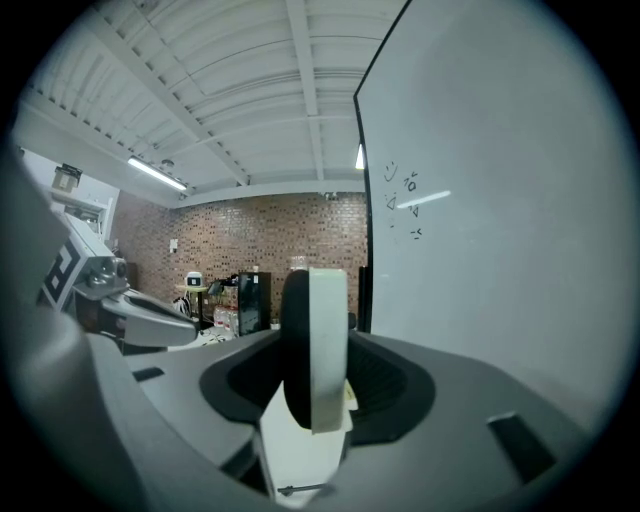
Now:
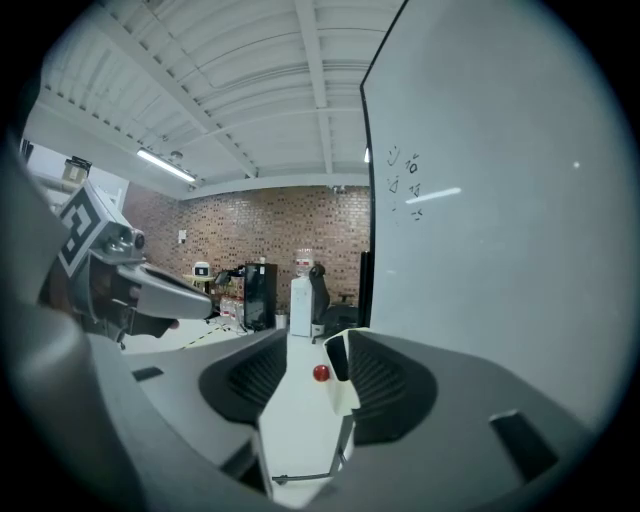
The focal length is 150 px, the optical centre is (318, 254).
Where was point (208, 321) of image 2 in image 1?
[202, 332]
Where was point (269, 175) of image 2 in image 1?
[261, 183]
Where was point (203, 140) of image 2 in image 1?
[194, 148]
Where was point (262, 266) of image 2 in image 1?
[256, 275]
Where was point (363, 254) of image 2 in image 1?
[361, 265]
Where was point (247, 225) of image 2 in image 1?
[239, 233]
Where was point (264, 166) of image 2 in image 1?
[256, 174]
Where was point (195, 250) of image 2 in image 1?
[187, 259]
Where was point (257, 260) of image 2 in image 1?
[250, 269]
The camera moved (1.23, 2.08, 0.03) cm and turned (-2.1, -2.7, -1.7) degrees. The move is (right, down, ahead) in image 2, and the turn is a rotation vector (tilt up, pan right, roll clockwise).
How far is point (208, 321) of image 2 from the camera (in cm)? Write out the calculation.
In image 1: (202, 332)
Lens distortion: too large to triangulate
Estimated depth ≈ 209.3 cm
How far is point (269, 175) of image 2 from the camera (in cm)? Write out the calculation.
In image 1: (261, 183)
Lens distortion: too large to triangulate
Estimated depth ≈ 273.9 cm
